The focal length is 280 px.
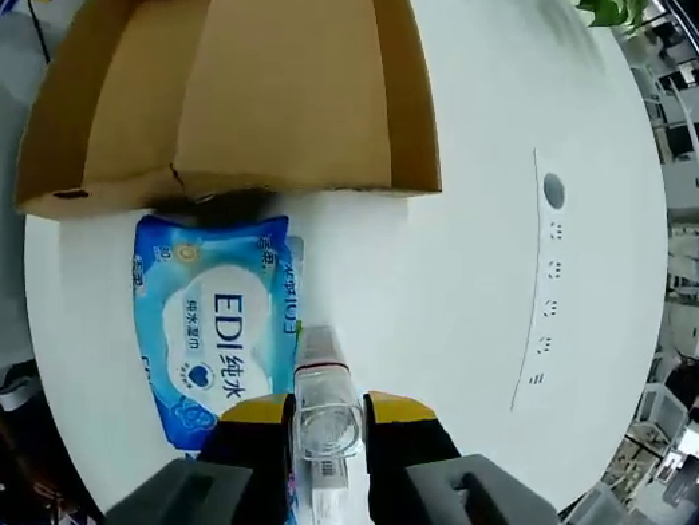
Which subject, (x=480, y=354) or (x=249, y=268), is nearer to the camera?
(x=249, y=268)

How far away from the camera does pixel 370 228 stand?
0.701 feet

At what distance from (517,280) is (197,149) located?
0.278 metres

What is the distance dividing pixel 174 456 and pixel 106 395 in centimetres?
9.3

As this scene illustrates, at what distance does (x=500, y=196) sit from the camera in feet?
0.765

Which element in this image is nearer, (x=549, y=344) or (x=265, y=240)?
(x=265, y=240)

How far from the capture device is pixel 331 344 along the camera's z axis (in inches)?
6.51

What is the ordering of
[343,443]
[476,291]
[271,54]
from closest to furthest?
[343,443] < [271,54] < [476,291]

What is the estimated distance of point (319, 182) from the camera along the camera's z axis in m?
0.165

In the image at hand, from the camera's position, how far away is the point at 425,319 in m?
0.225

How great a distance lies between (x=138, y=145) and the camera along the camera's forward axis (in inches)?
4.04

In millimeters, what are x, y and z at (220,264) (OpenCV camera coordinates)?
(-78, 1, 158)

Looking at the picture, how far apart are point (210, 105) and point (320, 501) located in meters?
0.270

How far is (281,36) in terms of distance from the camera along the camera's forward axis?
0.138 metres

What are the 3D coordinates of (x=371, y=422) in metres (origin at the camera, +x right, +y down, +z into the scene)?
(0.008, 0.054, 0.084)

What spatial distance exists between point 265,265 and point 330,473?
16.3 cm

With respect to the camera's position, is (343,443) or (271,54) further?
(271,54)

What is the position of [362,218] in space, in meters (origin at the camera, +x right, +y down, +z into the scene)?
(0.010, -0.033, 0.212)

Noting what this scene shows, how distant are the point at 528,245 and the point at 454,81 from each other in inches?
6.97

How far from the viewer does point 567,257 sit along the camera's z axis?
9.98 inches

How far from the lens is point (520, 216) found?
0.238 meters

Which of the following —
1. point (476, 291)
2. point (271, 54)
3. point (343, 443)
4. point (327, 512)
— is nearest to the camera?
point (343, 443)

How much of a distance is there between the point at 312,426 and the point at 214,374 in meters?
0.102
